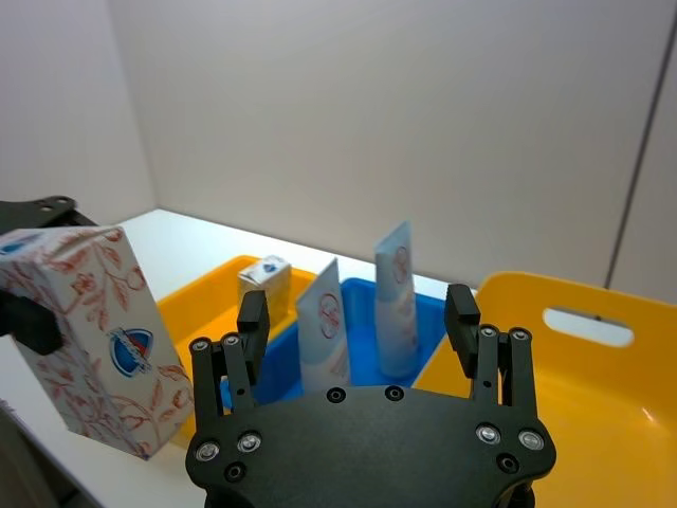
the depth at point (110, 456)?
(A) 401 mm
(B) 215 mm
(A)

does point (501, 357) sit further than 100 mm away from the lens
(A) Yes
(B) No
(A)

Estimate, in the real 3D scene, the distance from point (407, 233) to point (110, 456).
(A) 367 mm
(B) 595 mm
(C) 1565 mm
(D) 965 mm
(A)

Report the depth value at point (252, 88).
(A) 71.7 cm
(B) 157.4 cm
(A)

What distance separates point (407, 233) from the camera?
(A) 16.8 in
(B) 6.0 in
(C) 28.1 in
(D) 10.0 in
(A)

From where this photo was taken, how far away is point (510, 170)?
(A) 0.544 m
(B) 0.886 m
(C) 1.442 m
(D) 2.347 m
(A)

